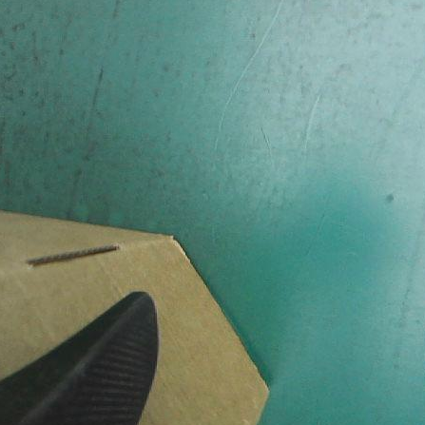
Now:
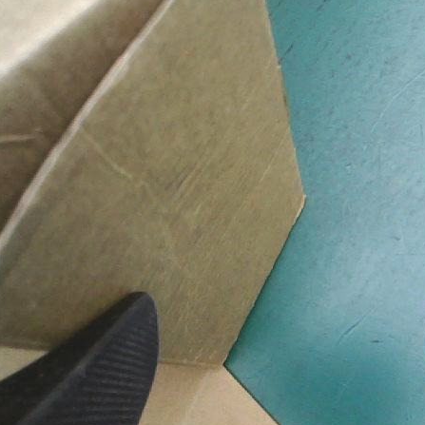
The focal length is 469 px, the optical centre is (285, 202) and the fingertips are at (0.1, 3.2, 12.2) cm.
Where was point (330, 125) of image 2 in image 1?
[173, 154]
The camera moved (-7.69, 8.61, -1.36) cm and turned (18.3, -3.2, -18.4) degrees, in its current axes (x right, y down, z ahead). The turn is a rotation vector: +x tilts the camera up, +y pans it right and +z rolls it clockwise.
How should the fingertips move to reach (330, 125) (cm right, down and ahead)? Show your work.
Same point in image 1: (173, 154)
Lens distortion: small
Corrected for the turn = (173, 154) rotated by (-18.3, 3.2, 18.4) degrees = (196, 274)
Shift in y = 274 − 125 = 149 px
Pixels from centre = 274 − 202 = 72 px
Depth = (focal length × move down − pixels from centre × move ahead) ÷ shift = (469 × 8.61 − 72 × (-1.36)) ÷ 149 = (4038.09 − (-97.92)) ÷ 149 = 4136.01 ÷ 149 = 27.8 cm
Right of the camera = (x − centre x) × depth ÷ focal length = (330 − 285) × 27.8 ÷ 469 = 2.7 cm
Down from the camera = (y − centre y) × depth ÷ focal length = (125 − 202) × 27.8 ÷ 469 = -4.6 cm
Offset = (right, down, depth) − fingertips = (2.7, -4.6, 27.8) − (0.1, 3.2, 12.2) = (2.6, -7.8, 15.6) cm
Between the fingers? no
